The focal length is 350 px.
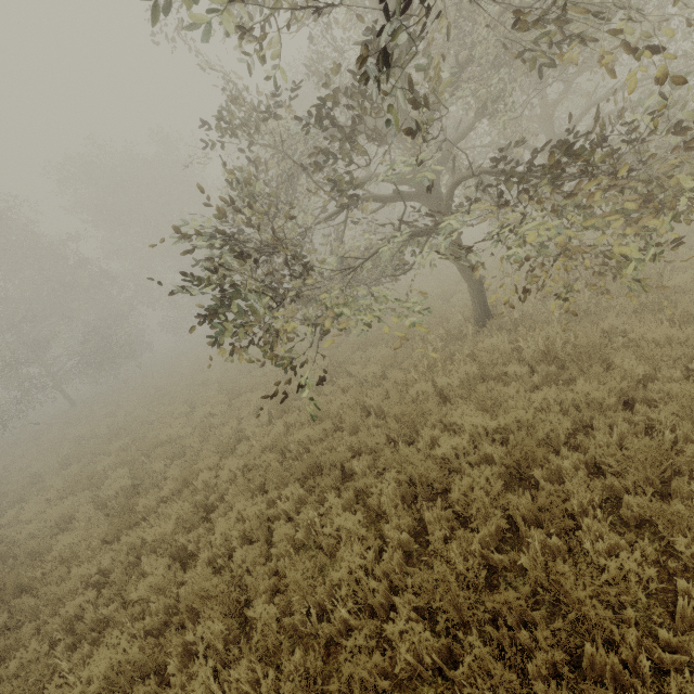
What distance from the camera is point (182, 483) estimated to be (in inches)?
316

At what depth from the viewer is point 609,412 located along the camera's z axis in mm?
5125

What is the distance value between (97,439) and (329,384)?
11419mm

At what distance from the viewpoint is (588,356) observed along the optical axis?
6.48m

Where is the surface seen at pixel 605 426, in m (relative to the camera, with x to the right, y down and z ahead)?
(3.60, 1.11, 4.83)

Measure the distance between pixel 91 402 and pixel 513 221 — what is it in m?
30.0

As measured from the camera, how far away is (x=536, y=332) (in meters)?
7.38

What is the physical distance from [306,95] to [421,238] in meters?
22.0

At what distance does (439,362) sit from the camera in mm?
8367

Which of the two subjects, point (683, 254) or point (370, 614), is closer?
point (370, 614)

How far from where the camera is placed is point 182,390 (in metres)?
16.9

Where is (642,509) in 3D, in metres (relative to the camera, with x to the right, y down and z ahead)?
(3.27, 1.79, 3.84)

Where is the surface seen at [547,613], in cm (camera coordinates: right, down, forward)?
(193, 257, 335)

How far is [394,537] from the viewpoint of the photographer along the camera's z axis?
457 centimetres

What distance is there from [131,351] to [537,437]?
28.4m

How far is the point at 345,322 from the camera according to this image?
217 inches

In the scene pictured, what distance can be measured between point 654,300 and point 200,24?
8717mm

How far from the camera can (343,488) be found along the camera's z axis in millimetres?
5980

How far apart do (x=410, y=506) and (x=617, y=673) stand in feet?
9.40

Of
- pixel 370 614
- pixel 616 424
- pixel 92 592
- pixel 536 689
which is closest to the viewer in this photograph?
pixel 536 689

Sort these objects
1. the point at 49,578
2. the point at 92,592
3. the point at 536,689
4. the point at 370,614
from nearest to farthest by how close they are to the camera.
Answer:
the point at 536,689
the point at 370,614
the point at 92,592
the point at 49,578

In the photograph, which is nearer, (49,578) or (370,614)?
(370,614)

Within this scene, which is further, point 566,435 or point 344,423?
point 344,423
